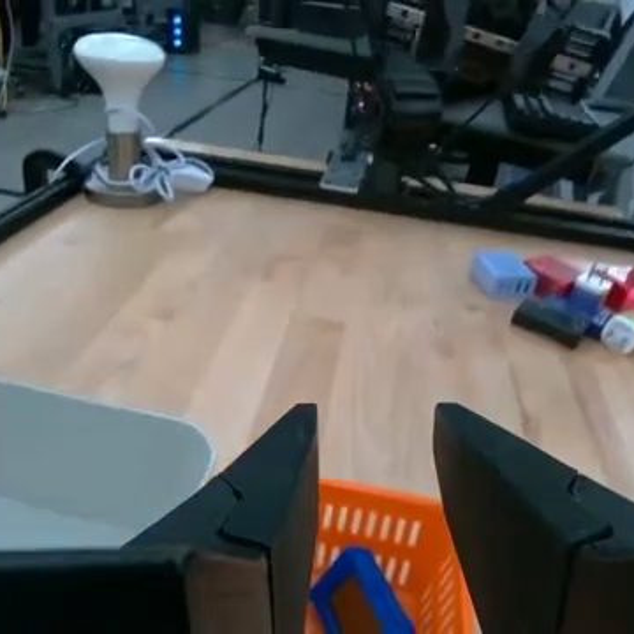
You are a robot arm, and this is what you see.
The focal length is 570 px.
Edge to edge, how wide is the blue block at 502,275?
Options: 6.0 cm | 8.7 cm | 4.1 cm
6.0 cm

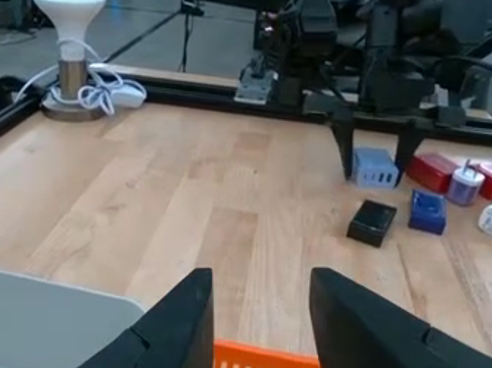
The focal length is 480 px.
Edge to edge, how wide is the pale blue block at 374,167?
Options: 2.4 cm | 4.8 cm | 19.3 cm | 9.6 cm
4.8 cm

